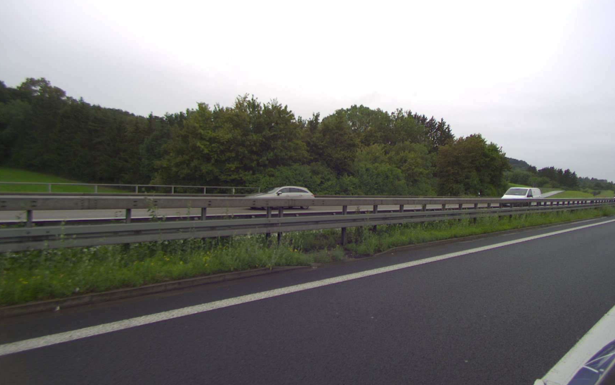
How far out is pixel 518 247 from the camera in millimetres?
9818

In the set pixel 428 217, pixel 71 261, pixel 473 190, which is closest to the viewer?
pixel 71 261

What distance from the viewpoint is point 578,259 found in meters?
8.07

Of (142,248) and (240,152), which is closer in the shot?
(142,248)

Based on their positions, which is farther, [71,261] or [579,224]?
[579,224]

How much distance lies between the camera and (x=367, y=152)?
40705mm

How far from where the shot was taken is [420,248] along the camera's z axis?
988cm

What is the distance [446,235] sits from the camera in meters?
11.2

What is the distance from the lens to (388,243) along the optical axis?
9.08 meters

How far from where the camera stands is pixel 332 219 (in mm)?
8702

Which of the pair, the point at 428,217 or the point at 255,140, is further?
the point at 255,140

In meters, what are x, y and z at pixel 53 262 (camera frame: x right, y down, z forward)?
(-3.71, 0.99, 5.15)

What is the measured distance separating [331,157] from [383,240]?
31.2 metres

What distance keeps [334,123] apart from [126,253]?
3173 centimetres

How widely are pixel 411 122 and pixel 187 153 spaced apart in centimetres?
5236

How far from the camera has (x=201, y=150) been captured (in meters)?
28.7

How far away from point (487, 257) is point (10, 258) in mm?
9301

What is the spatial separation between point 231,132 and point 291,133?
19.8 ft

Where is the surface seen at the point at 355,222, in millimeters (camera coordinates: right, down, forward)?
(1284, 748, 9195)

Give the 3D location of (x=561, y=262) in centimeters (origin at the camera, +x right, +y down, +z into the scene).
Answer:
(569, 150, 771)

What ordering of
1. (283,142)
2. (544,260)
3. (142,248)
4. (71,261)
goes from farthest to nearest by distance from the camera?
(283,142) → (544,260) → (142,248) → (71,261)

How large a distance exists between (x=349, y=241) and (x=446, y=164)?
1860 inches

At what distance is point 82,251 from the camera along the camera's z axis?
5.74m
